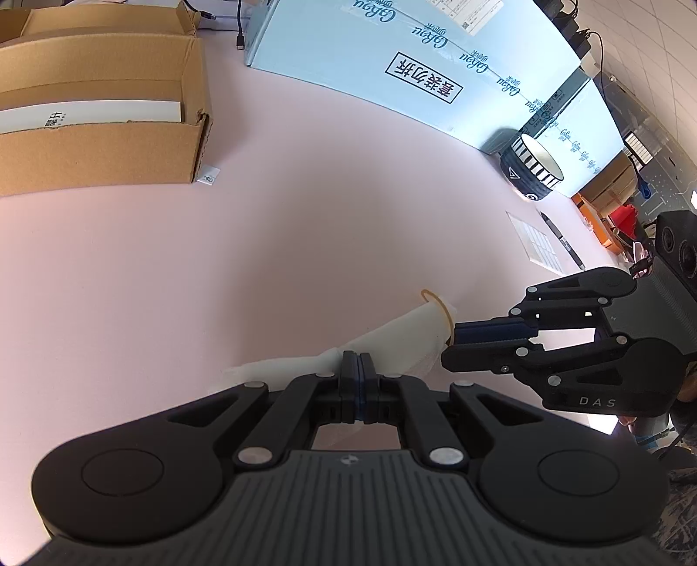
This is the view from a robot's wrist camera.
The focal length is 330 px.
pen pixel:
x=563, y=243
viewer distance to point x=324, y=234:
217 millimeters
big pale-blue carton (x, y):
x=392, y=57
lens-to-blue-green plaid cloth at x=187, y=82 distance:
Blue-green plaid cloth not visible
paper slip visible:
Yep
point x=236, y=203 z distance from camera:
195 millimeters
